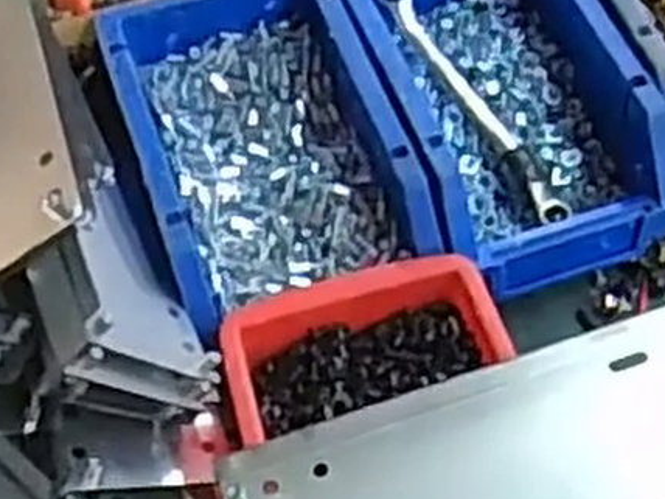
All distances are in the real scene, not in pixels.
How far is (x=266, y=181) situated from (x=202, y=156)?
0.104 ft

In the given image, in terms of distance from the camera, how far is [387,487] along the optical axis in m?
0.396

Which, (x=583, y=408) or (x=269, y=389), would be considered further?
(x=269, y=389)

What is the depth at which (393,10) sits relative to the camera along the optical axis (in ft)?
1.762

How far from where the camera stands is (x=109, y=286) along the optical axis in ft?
1.437

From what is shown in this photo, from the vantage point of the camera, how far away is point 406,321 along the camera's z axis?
456 mm

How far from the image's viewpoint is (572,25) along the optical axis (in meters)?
0.516

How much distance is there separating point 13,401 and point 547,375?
0.180 m

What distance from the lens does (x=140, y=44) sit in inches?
21.56

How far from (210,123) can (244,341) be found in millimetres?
114

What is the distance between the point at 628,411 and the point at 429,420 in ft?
0.222

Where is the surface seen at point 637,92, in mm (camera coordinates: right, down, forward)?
(122, -63, 474)

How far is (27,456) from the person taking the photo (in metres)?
0.425

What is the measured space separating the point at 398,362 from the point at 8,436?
0.136 m

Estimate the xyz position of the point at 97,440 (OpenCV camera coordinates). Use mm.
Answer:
(-80, 65, 429)

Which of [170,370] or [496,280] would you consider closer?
[170,370]

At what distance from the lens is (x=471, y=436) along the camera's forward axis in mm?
399

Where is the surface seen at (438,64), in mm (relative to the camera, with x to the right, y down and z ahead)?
(47, -82, 530)

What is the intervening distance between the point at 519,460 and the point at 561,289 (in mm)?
133

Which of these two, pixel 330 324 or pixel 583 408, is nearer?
pixel 583 408

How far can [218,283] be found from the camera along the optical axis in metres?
0.469
